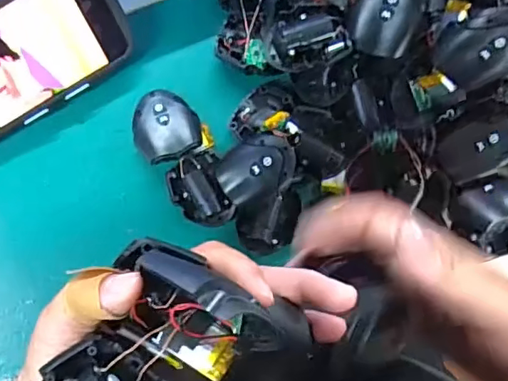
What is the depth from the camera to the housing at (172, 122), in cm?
43.4
